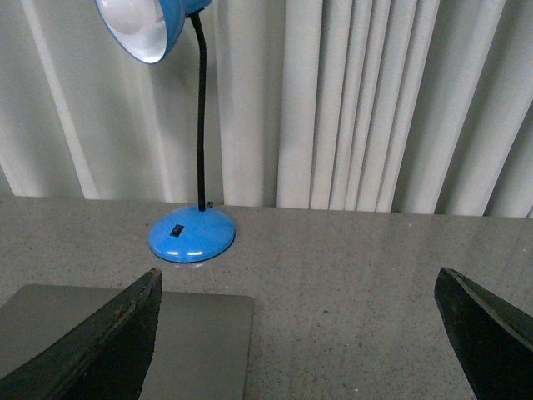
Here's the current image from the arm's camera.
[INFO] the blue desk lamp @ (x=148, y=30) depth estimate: 0.361 m
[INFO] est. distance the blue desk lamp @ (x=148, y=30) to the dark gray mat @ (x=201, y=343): 0.351 m
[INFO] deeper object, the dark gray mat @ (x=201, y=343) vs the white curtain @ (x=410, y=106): the white curtain
